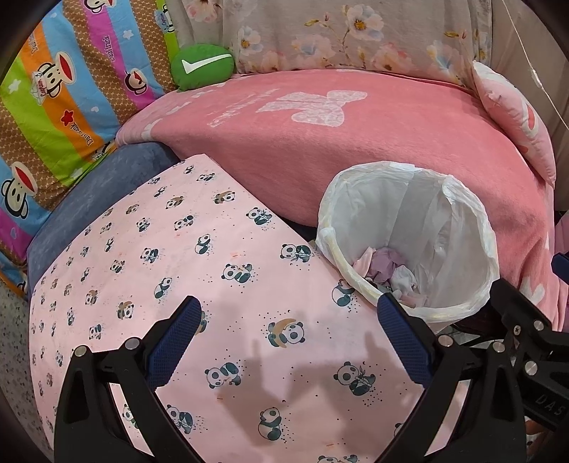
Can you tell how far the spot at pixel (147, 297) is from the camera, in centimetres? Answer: about 22.7 cm
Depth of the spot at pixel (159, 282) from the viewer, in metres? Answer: about 0.241 m
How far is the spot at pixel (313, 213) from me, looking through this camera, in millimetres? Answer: about 466 mm
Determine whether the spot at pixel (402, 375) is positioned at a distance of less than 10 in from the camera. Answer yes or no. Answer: yes
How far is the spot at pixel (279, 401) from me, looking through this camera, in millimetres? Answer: about 149 mm
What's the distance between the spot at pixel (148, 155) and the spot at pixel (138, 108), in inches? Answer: about 18.2 in
